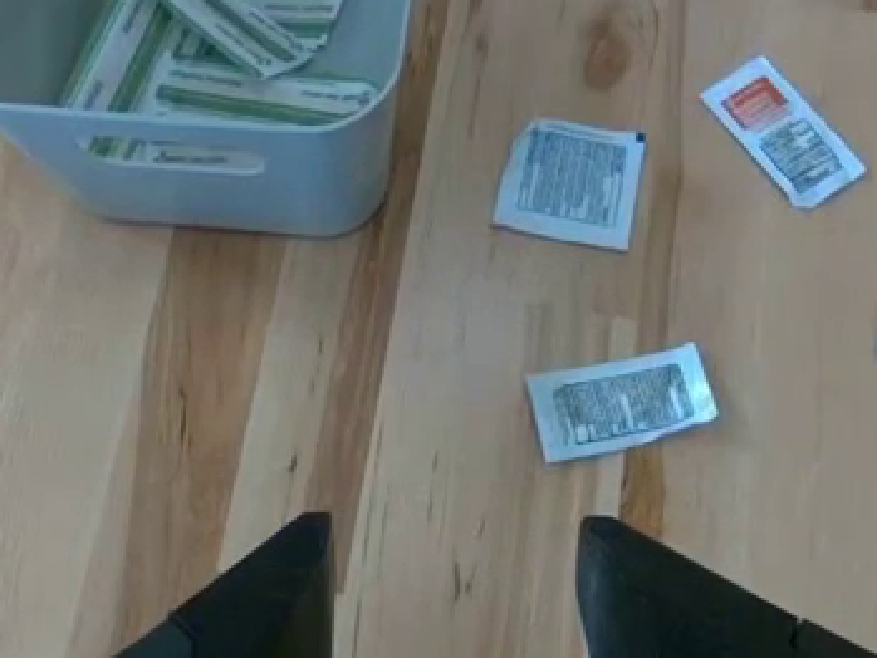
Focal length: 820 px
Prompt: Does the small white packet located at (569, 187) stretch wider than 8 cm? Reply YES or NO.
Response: NO

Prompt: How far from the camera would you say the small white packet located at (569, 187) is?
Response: 30.7 cm

